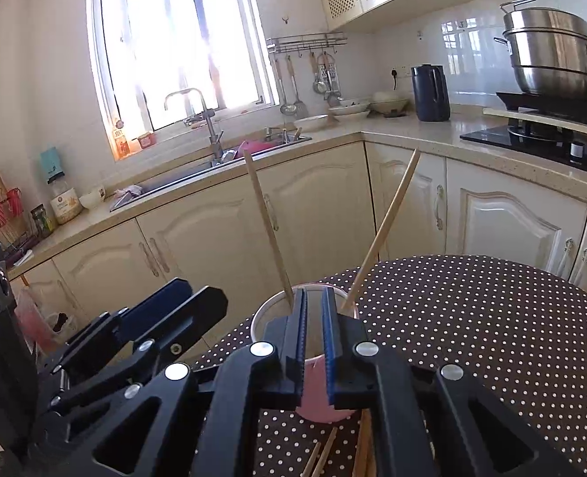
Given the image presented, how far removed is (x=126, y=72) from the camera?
1049mm

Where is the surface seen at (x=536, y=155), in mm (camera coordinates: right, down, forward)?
(506, -171, 384)

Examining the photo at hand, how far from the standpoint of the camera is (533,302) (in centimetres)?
22.6

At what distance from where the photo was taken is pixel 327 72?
129.8 centimetres

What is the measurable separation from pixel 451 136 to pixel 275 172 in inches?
21.85

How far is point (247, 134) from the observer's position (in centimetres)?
131.4

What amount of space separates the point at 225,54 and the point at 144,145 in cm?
64.0

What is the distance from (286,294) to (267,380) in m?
0.150

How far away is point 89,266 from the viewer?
77.8cm

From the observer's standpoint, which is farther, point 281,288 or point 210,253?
point 281,288

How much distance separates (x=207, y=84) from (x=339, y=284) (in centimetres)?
134.4

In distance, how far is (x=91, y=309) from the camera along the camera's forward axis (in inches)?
32.75

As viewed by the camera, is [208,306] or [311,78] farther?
[311,78]

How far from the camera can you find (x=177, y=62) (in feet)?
3.720

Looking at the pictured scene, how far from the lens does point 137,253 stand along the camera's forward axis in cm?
82.6

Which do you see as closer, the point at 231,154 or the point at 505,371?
the point at 505,371

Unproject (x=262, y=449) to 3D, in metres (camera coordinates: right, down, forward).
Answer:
(-0.032, 0.189, 0.191)

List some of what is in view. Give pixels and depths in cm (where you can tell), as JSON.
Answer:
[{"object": "table", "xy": [513, 331], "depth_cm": 21.0}, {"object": "cup", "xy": [316, 398], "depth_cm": 17.4}, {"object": "chopsticks", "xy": [268, 228]}]
